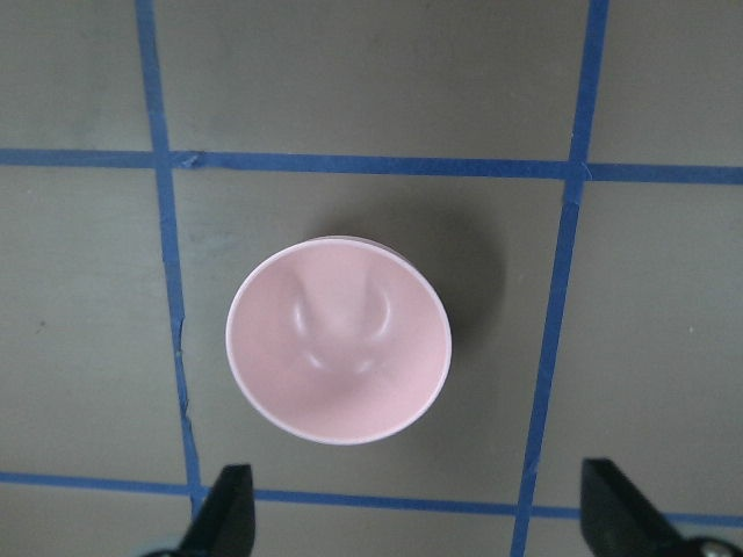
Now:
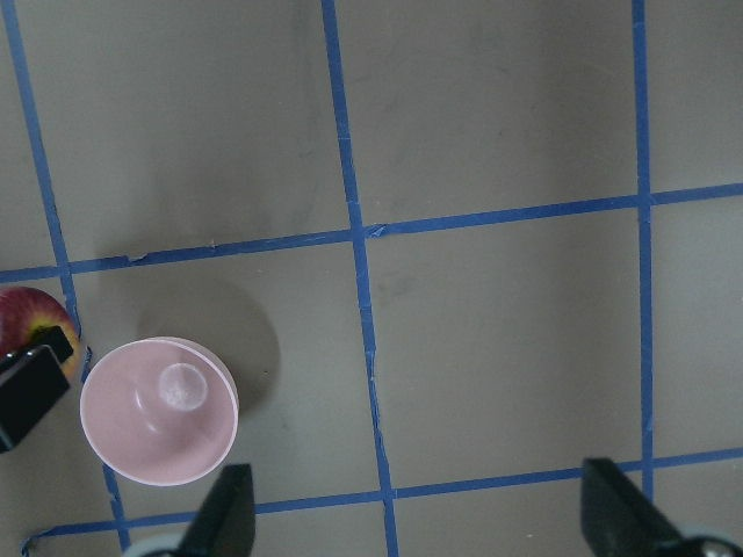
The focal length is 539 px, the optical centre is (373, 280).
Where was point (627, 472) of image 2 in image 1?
[494, 516]
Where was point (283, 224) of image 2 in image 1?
[61, 131]
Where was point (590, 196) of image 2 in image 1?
[497, 154]
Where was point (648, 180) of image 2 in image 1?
[586, 142]
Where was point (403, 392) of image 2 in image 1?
[219, 377]
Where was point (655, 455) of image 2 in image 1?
[535, 502]
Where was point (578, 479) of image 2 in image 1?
[434, 513]
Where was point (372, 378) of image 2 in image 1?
[179, 354]
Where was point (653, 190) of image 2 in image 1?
[591, 159]
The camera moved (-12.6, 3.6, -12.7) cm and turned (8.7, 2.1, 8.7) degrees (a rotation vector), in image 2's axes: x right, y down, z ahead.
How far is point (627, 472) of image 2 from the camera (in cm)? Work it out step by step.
In image 1: (494, 516)
Lens distortion: small
Without the rotation = (494, 516) rotated by (-8.7, -2.1, -8.7) degrees = (525, 596)
Parallax in y = 596 - 472 = 124 px
Pixels from centre = 596 - 280 = 316 px
Depth = (focal length · move down - pixels from centre · move ahead) / parallax = (539 · 3.6 - 316 · (-12.7)) / 124 = (1940.4 - (-4013.2)) / 124 = 5953.6 / 124 = 48.0 cm
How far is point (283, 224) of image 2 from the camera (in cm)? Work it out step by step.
In image 1: (61, 131)
Lens distortion: small
Without the rotation = (61, 131) rotated by (-8.7, -2.1, -8.7) degrees = (29, 263)
Parallax in x = 29 - 283 = -254 px
Pixels from centre = 29 - 373 = -344 px
Depth = (focal length · move right - pixels from centre · move ahead) / parallax = (539 · (-12.6) - (-344) · (-12.7)) / (-254) = (-6791.4 - 4368.8) / (-254) = -11160.2 / (-254) = 43.9 cm
